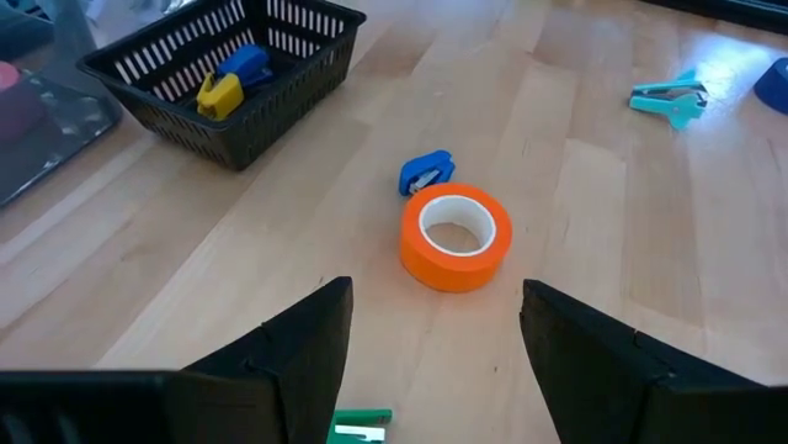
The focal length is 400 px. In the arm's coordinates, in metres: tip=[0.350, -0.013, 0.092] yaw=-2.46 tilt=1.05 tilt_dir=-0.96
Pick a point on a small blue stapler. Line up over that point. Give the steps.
Small blue stapler: pixel (429, 173)
Spot straight below the gripper: (395, 404)
Error right in the picture ~ 0.019 m
Error up in the picture ~ 0.136 m
Picture right, in the arm's axes = (cos(yaw), sin(yaw)) = (cos(-2.46), sin(-2.46)) = (-0.777, -0.630)
Picture up, in the arm's axes = (-sin(yaw), cos(yaw)) = (0.630, -0.777)
Move = error right * picture right + error up * picture up = 0.019 * (-0.777, -0.630) + 0.136 * (0.630, -0.777) = (0.071, -0.118) m
New position = tip + move = (0.350, -0.013) + (0.071, -0.118) = (0.421, -0.131) m
Distance to move = sqrt(0.071**2 + (-0.118)**2) = 0.138 m
Lined up to begin with (within 0.02 m)? 0.138 >= 0.02, so no
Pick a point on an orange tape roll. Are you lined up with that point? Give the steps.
Orange tape roll: pixel (456, 237)
Spot straight below the gripper: (395, 404)
Error right in the picture ~ 0.037 m
Error up in the picture ~ 0.096 m
Picture right, in the arm's axes = (cos(yaw), sin(yaw)) = (cos(-2.46), sin(-2.46)) = (-0.777, -0.630)
Picture up, in the arm's axes = (-sin(yaw), cos(yaw)) = (0.630, -0.777)
Move = error right * picture right + error up * picture up = 0.037 * (-0.777, -0.630) + 0.096 * (0.630, -0.777) = (0.032, -0.098) m
New position = tip + move = (0.350, -0.013) + (0.032, -0.098) = (0.382, -0.111) m
Distance to move = sqrt(0.032**2 + (-0.098)**2) = 0.103 m
Lined up (within 0.02 m)? 0.103 >= 0.02, so no
